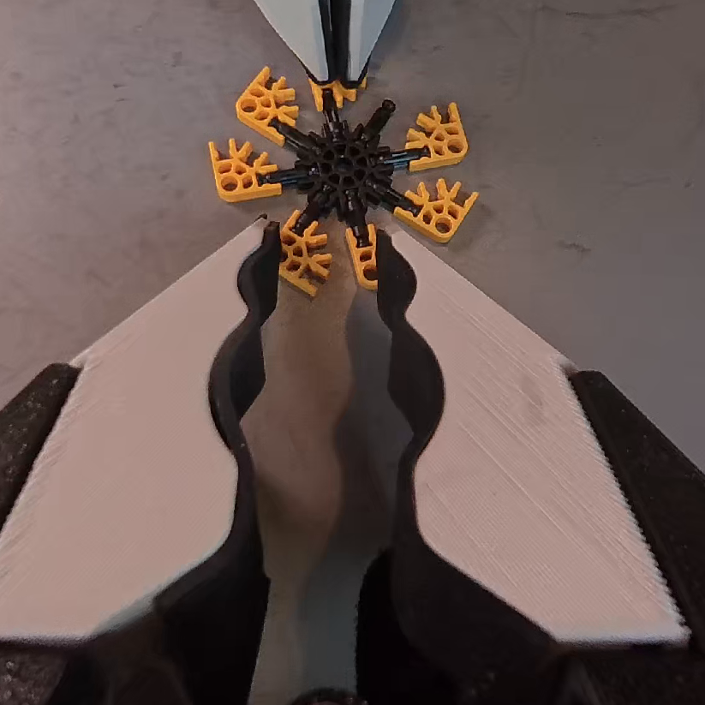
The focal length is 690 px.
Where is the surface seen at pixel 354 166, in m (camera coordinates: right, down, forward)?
(0.000, -0.044, 0.159)

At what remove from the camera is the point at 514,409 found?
9.1cm

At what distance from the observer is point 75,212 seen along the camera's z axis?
0.504ft

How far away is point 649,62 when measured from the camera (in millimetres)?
174

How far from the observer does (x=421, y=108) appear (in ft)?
0.55

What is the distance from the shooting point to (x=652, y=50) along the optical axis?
0.573ft

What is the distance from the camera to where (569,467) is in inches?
3.26

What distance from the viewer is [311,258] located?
155mm

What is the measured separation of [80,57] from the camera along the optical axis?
6.35 inches

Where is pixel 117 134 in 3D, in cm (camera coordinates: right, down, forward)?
(-5.6, -5.2, 15.8)

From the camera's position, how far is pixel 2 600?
67 millimetres
